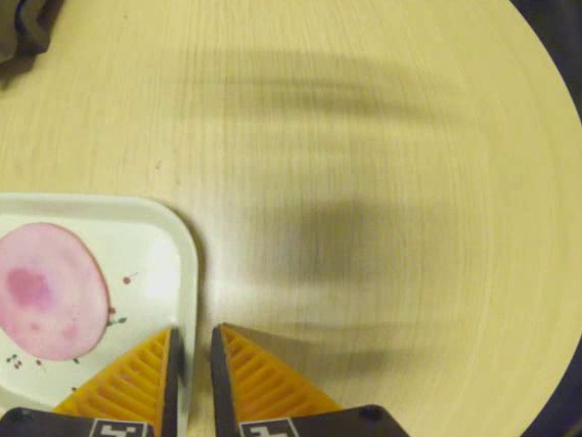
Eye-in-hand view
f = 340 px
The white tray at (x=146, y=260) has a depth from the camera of 136 millimeters.
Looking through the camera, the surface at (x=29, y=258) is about 125 millimeters away.
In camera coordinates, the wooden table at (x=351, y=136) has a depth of 156 millimeters.
